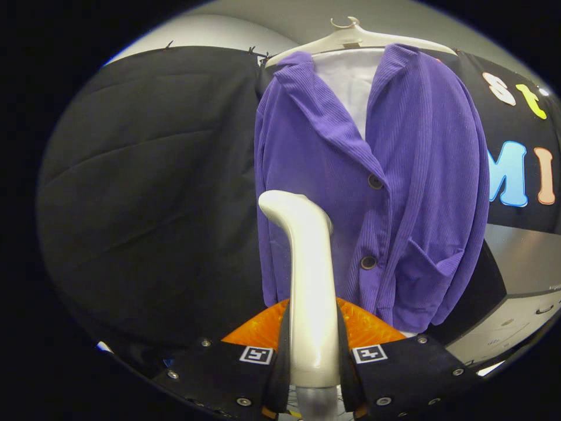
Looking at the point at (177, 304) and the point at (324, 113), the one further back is the point at (177, 304).
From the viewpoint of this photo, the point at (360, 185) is 21.1 centimeters away.
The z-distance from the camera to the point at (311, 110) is 21.0 centimeters.
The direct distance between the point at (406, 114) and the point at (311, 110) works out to 11.9 centimeters.
